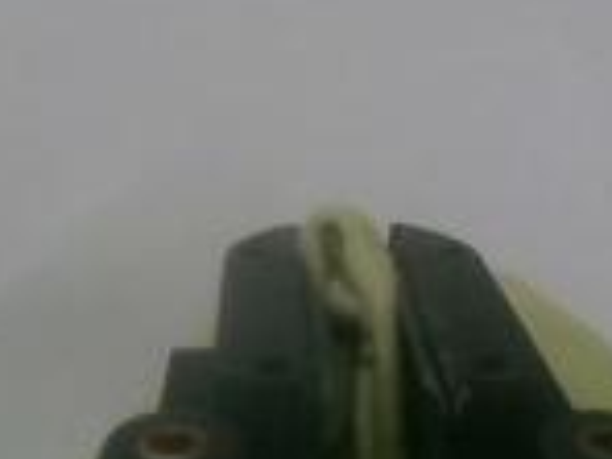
**How far from the camera would you say the surface at [423, 126] is? I need it in centimeters. Roughly is fine. Format: JSON**
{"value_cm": 17}

**More than 30 cm between the camera and the surface at [514, 237]? Format: JSON**
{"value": false}

**In this picture, how far from the camera is the surface at [580, 262]? I need it in centimeters. Roughly is fine. Format: JSON**
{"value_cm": 16}

**Work out which of the surface at [527, 47] and the surface at [155, 246] is closer to the camera. Format: JSON**
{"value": "surface at [155, 246]"}

**Tell me the distance between the surface at [163, 121] and the surface at [266, 208]. I need it in centimeters. Roughly is fine. Format: JSON**
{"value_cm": 2}

**Next, the distance between the surface at [580, 262] and the surface at [155, 246]. I need it in centimeters. Roughly is fine. Format: JSON**
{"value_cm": 8}

**Range to the surface at [266, 208]? I need it in centimeters. Roughly is fine. Format: JSON**
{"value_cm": 15}

